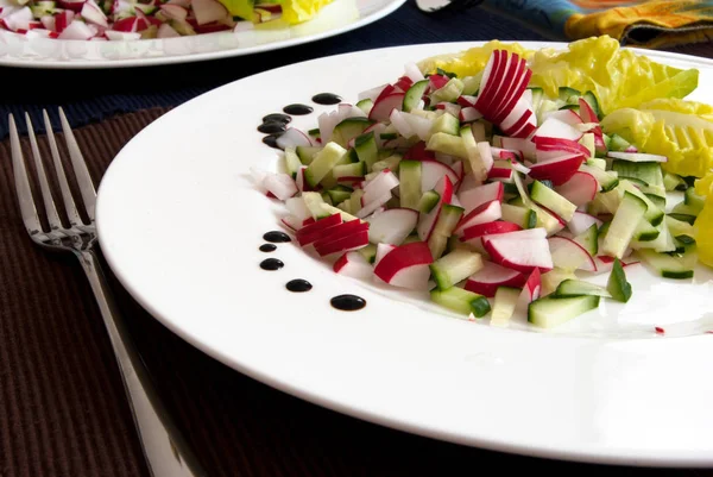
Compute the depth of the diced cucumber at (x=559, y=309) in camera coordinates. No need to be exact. It's 14 inches away.
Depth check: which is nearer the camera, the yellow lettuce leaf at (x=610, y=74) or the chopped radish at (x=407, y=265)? Closer: the chopped radish
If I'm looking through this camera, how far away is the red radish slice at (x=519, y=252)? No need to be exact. Roughly 15 inches from the viewpoint.
